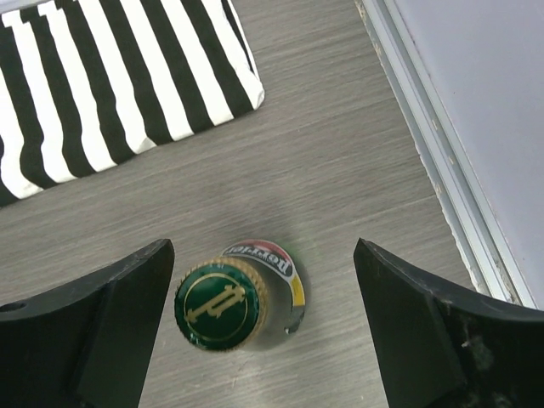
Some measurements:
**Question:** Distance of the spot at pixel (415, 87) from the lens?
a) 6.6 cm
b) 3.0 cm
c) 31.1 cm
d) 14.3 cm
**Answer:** c) 31.1 cm

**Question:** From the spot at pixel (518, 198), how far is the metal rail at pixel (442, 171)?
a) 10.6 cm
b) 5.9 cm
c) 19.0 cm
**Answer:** b) 5.9 cm

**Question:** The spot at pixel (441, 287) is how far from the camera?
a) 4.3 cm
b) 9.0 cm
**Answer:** b) 9.0 cm

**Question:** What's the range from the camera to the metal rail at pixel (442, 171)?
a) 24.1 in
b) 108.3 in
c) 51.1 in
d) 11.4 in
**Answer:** d) 11.4 in

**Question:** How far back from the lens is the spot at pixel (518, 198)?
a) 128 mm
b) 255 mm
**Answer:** b) 255 mm

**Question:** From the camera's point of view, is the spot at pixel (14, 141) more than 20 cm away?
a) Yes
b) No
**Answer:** a) Yes

